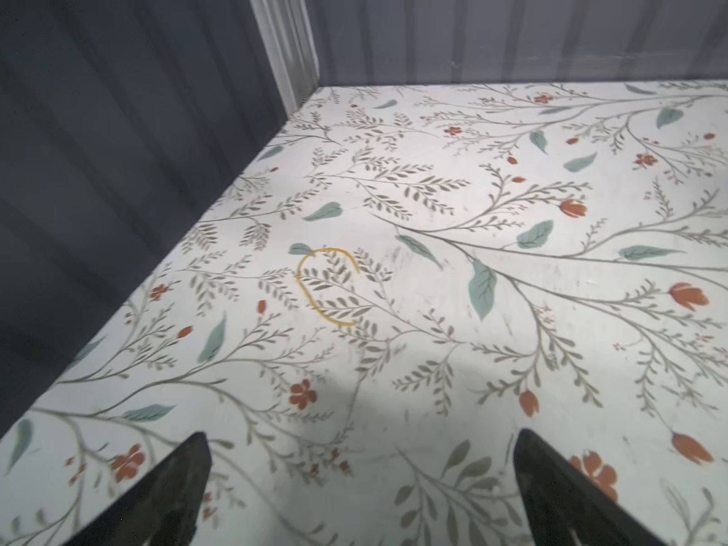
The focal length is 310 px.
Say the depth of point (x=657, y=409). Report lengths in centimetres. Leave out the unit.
13.1

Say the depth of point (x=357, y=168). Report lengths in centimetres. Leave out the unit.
27.3

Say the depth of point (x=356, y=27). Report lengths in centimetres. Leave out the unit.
38.0

